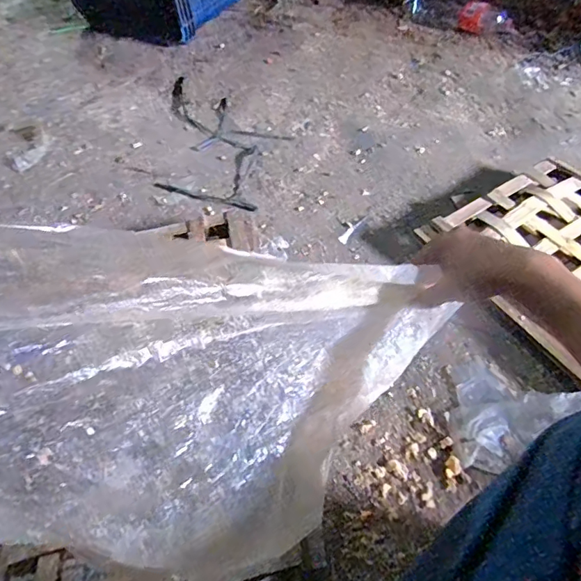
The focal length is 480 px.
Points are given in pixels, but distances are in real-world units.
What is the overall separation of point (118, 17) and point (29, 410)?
4.896ft

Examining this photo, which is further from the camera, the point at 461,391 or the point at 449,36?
the point at 449,36

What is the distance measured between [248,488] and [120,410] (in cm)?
14.6

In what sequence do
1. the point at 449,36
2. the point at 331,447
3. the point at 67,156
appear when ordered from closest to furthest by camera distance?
the point at 331,447
the point at 67,156
the point at 449,36

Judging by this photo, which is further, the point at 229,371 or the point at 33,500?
the point at 229,371

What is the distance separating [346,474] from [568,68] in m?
1.12

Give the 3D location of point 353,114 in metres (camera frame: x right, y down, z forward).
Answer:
(0.146, -0.410, 1.095)

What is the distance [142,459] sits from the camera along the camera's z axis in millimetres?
330

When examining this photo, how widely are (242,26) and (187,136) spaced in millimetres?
542

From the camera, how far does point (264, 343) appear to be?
387 mm

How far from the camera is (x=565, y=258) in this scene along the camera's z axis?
72.7 cm

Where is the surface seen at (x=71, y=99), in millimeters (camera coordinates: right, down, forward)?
(-529, -466, 1180)

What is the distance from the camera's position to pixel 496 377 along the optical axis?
65.5cm

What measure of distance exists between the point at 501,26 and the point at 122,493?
1440 millimetres

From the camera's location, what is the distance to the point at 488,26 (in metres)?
1.27

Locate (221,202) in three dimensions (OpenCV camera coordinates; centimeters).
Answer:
(-13.0, -17.1, 92.8)

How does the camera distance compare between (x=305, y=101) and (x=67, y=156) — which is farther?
(x=305, y=101)

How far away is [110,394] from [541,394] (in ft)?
1.74

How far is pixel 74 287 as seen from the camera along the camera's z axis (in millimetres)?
276

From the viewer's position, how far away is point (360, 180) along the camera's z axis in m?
0.94

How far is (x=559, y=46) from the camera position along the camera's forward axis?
1.21m

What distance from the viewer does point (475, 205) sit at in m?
0.80

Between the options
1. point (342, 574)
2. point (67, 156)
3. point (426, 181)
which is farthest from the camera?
point (67, 156)
